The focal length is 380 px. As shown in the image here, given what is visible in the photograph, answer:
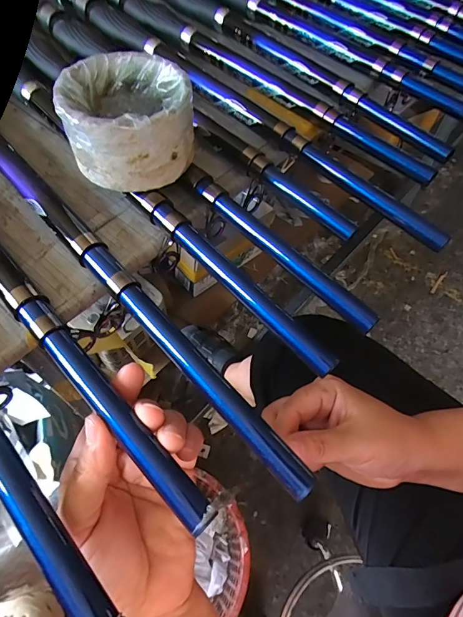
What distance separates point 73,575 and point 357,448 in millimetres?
169

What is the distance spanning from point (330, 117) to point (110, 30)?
245mm

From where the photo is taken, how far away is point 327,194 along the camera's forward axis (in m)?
1.28

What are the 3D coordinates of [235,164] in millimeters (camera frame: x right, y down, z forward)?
(3, -110, 290)

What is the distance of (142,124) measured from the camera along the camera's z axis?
214 mm

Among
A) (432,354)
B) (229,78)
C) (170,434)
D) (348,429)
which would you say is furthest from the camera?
(432,354)

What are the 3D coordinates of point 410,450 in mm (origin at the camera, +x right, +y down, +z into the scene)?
(119, 94, 251)

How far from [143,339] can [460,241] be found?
116.6cm

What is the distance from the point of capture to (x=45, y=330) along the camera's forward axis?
202 millimetres

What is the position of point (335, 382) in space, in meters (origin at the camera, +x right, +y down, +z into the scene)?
(0.075, 0.053, 0.273)

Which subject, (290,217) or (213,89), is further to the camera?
(290,217)

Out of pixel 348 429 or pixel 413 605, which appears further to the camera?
pixel 413 605

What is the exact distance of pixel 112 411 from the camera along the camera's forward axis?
182 mm

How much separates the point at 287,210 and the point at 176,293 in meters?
0.44

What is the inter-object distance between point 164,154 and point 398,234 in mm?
1268

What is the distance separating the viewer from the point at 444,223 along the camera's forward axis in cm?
141.9

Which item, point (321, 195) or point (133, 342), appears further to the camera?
point (321, 195)

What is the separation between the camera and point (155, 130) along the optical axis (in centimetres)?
21.9

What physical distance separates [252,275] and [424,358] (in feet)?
1.79

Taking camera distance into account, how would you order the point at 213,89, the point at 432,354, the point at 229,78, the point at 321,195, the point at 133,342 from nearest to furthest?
the point at 213,89
the point at 229,78
the point at 133,342
the point at 432,354
the point at 321,195

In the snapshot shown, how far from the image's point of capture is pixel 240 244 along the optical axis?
1.00 m

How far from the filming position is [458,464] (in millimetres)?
268

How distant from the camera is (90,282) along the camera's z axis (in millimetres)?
236
